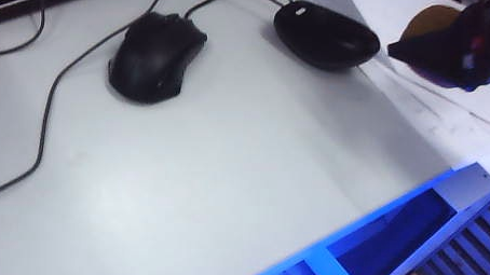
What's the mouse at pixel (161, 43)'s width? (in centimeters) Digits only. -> 5.7
